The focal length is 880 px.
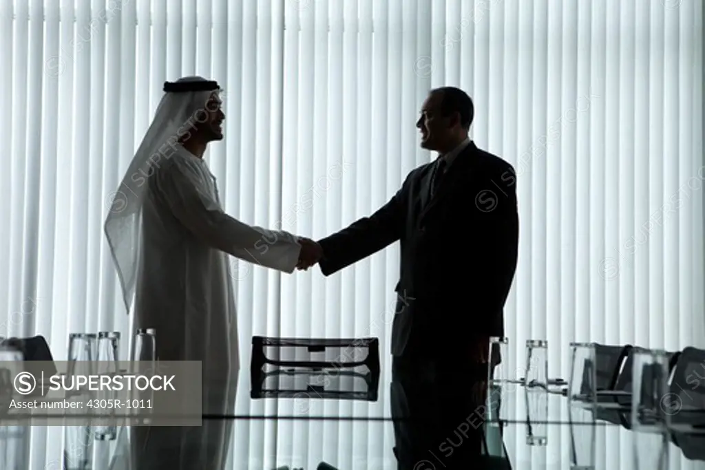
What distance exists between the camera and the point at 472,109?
3658 mm

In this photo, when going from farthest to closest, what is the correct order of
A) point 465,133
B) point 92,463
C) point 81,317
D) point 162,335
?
point 81,317
point 465,133
point 162,335
point 92,463

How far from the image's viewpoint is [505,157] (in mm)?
4648

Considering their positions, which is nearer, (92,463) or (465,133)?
(92,463)

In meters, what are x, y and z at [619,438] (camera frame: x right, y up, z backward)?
(0.45, -0.34, -1.48)

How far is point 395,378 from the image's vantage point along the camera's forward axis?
99.1 inches

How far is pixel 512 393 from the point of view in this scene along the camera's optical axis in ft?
7.30

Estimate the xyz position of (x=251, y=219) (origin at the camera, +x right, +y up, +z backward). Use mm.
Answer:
(-521, 78, -4547)

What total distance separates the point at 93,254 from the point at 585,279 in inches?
103

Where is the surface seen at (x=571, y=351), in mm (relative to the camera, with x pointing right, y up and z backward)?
(451, -239, -1810)

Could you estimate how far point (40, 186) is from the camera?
4602 mm

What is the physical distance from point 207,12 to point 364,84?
0.91 metres

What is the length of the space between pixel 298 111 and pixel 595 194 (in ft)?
5.44

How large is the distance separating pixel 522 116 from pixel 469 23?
0.57 meters

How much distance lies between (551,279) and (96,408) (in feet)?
11.7

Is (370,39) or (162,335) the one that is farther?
(370,39)

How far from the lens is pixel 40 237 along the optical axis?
461 centimetres

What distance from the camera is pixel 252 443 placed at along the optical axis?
138 centimetres

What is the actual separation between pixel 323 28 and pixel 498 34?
946 mm

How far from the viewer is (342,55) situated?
15.3 ft

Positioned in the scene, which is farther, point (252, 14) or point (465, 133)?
point (252, 14)

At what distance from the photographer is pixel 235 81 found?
4.61 metres

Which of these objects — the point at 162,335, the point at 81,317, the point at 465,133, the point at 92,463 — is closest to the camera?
the point at 92,463
